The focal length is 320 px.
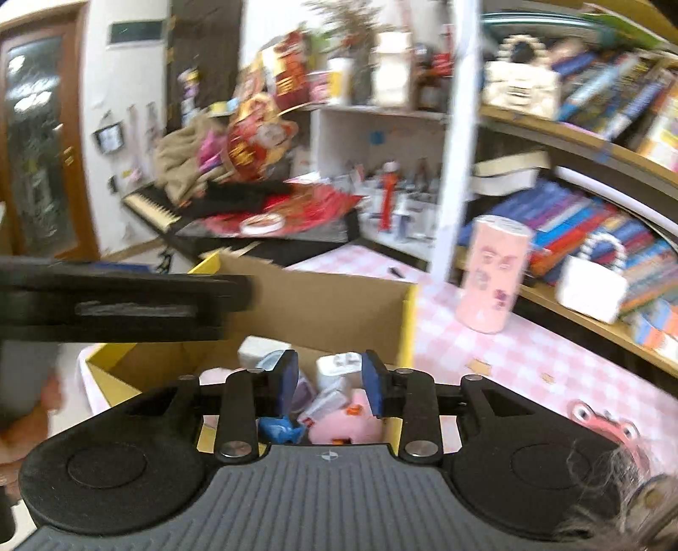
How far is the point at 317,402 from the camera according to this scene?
271mm

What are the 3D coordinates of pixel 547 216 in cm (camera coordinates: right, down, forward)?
(39.2, -11.7, 45.9)

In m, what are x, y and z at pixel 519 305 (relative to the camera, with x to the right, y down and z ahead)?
(0.342, 0.042, 0.493)

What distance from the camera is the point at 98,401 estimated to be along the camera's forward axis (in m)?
0.276

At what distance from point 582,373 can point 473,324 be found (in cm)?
19.7

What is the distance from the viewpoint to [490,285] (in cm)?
39.8

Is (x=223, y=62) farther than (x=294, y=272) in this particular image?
Yes

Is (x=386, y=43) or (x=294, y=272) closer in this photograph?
(x=294, y=272)

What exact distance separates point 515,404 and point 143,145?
8.446 feet

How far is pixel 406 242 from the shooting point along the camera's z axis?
705 mm

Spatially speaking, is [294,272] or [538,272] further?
[538,272]

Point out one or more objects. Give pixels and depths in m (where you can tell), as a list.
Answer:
- pink soft toy (345, 424): 0.241 m
- box (322, 305): 0.348 m
- pink frog toy (606, 428)

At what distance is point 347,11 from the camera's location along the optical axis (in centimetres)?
55.3

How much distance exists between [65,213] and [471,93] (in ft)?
8.652

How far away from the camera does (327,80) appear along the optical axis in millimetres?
691

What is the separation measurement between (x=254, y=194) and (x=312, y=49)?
50.0cm

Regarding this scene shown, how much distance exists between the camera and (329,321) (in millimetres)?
354

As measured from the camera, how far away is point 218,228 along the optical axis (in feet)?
2.016
